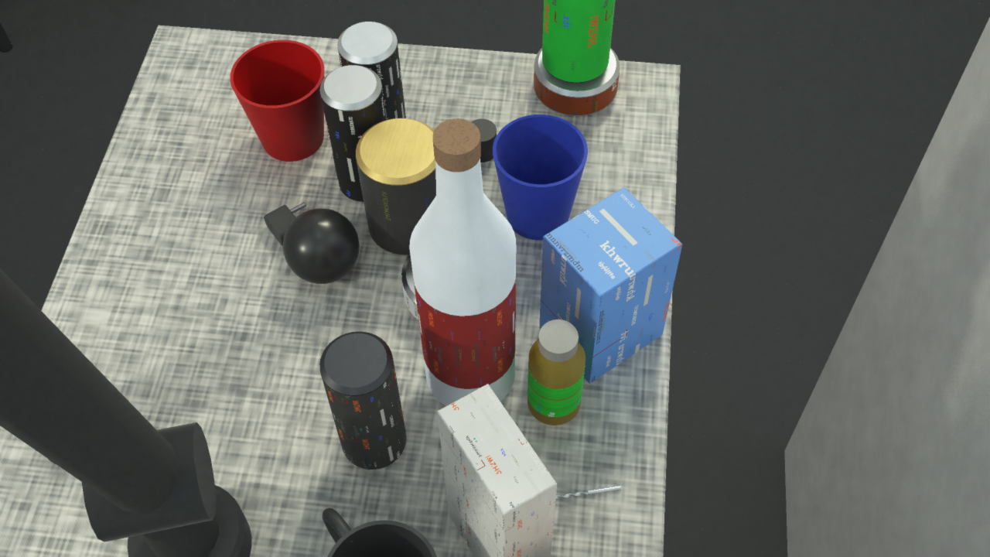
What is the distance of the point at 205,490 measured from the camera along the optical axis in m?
0.747

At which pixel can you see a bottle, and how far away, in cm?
[555,374], 85.4 cm

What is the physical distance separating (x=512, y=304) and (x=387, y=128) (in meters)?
0.220

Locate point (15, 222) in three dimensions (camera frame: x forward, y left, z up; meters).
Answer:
(2.146, 0.923, 0.108)

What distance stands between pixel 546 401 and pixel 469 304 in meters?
0.138

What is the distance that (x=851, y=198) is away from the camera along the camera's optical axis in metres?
2.156

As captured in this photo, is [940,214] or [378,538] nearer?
[378,538]

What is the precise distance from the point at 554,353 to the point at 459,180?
0.186 m

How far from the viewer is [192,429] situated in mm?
745

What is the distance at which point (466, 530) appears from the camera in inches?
32.79

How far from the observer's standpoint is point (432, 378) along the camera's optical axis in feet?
2.981

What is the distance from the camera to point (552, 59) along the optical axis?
1069 millimetres

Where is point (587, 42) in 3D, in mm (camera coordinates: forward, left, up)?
(1037, -86, 220)

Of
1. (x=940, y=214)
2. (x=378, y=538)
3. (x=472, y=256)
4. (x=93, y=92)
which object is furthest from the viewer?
(x=93, y=92)

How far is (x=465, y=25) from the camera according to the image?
2.434m

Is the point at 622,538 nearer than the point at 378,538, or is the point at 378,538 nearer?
the point at 378,538

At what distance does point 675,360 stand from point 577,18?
41.25 inches

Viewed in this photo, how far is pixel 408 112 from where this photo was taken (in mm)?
1114
